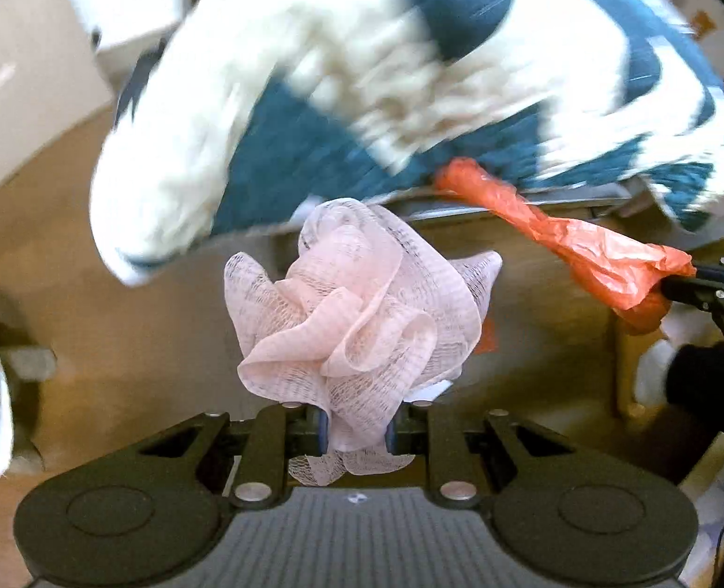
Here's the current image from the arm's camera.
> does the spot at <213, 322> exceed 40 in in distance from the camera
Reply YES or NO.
NO
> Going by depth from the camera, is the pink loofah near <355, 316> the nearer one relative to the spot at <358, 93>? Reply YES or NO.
YES
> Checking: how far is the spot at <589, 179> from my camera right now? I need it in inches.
Approximately 11 in.
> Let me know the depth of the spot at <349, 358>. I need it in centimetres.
The camera is 11 cm from the spot at <349, 358>.
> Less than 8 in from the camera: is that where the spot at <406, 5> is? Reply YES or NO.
YES
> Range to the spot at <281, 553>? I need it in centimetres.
Somewhere near 4 cm.
